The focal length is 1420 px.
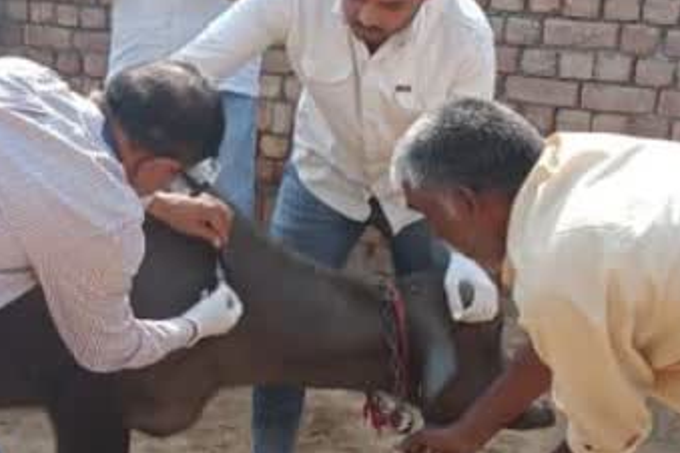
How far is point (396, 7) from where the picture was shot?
348 centimetres

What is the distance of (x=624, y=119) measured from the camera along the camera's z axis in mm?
5453

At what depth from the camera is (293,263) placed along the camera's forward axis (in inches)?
140

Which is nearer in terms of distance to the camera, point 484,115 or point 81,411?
point 484,115

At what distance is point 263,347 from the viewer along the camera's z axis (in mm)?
3526

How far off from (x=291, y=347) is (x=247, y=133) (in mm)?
1317

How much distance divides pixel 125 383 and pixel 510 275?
1246 mm

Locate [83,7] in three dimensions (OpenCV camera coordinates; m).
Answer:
(-1.18, -1.01, 6.47)

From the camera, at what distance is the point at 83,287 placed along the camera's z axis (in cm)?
255

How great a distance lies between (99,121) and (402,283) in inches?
44.8

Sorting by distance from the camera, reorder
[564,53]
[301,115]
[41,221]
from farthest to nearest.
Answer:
[564,53] > [301,115] > [41,221]

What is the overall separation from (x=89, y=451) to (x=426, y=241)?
3.72 ft

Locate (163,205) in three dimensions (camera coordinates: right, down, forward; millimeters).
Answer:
(-414, -49, 3324)

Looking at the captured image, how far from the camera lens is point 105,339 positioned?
2.68m

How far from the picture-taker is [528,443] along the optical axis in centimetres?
508

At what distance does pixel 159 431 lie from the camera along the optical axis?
3.48 meters

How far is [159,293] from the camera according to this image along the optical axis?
336 centimetres

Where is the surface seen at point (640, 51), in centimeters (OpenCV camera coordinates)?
(113, -66, 537)

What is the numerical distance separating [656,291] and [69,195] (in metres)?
1.00

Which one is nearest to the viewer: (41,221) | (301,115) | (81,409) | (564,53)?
(41,221)

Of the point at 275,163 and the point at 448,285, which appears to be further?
the point at 275,163

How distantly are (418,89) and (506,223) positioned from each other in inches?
49.6

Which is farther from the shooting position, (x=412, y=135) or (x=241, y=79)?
(x=241, y=79)
